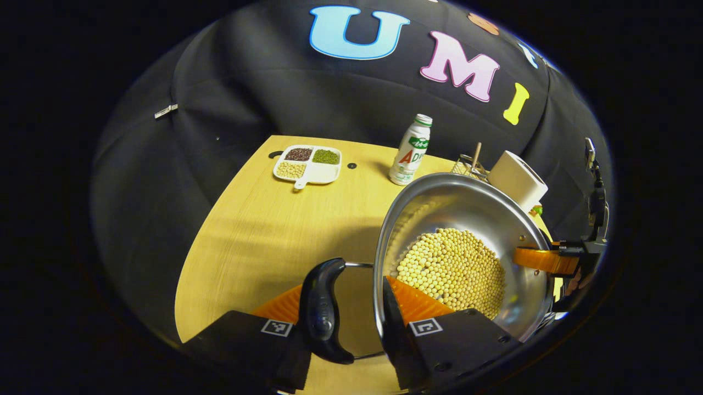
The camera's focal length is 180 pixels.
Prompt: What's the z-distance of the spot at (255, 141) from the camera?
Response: It's about 590 millimetres away.

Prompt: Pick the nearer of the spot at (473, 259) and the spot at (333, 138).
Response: The spot at (473, 259) is nearer.

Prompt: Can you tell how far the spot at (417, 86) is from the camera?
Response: Roughly 496 millimetres.

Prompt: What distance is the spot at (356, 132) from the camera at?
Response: It's roughly 638 millimetres from the lens.

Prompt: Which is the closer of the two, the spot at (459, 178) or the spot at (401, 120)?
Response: Should be the spot at (459, 178).

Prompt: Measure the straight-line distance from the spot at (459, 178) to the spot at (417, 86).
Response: ~568 millimetres

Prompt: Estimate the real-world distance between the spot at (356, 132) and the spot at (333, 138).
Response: Approximately 96 millimetres.

